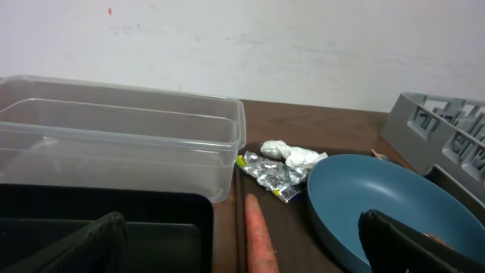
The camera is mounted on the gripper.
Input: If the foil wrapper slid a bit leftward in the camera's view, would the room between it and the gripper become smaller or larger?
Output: smaller
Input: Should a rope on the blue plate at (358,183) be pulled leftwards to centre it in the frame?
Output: yes
